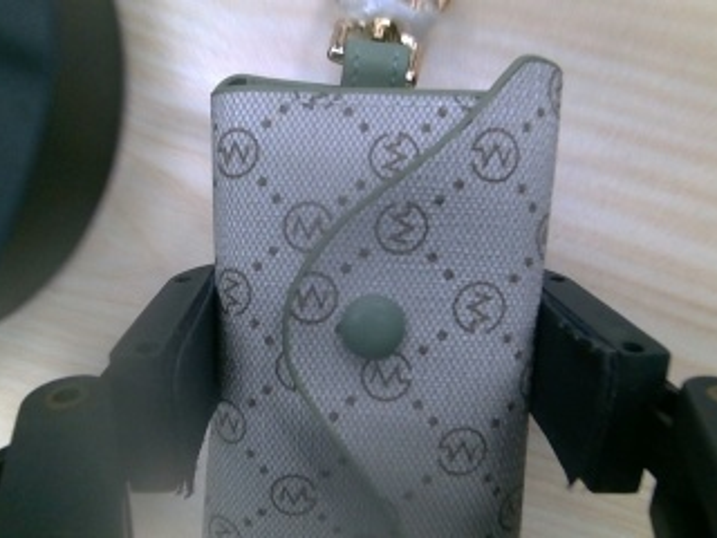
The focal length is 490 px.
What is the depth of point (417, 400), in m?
0.08
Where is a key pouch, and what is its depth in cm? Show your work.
Pixel: (384, 184)
Opposite edges: (221, 295), (539, 300)
Size in pixels = sqrt((539 - 221)^2 + (300 - 295)^2) = 318 px
Physical size: about 5.3 cm
Depth = focal length * physical size / size in pixels = 490 * 5.3 / 318 = 8.2 cm
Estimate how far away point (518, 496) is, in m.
0.09
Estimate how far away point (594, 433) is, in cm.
6.9
